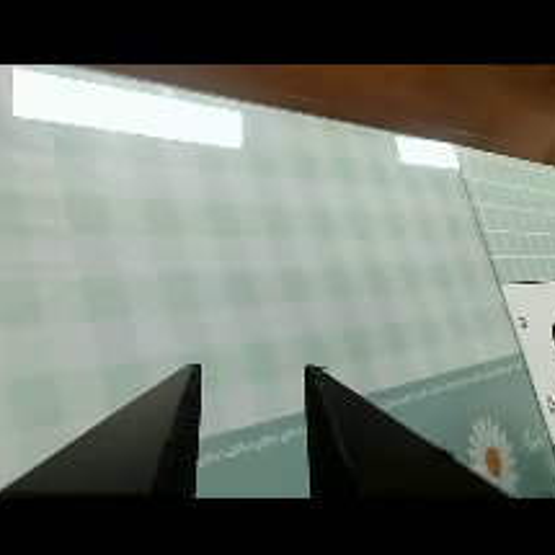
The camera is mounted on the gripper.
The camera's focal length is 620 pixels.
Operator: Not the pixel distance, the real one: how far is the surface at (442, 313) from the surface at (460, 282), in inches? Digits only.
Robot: 3.5
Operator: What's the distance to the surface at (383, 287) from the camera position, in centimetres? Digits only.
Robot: 80.6
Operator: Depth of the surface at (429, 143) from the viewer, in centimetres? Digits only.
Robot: 102.6
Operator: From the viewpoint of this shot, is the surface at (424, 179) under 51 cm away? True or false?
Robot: False.
